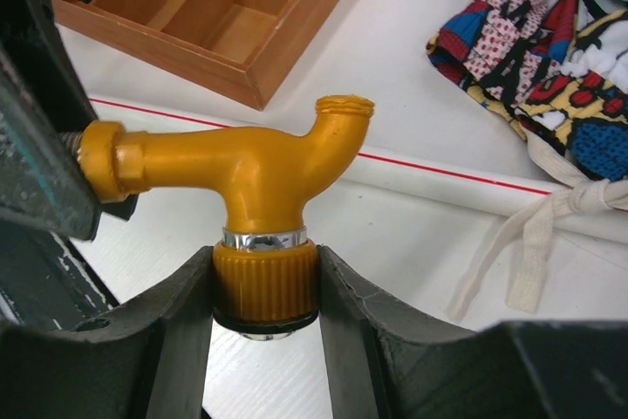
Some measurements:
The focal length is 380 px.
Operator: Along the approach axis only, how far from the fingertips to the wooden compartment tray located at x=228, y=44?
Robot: 24.2 cm
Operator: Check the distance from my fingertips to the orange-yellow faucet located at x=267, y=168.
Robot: 4.6 cm
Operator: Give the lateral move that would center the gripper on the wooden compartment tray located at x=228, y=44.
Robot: 3.4 cm to the left
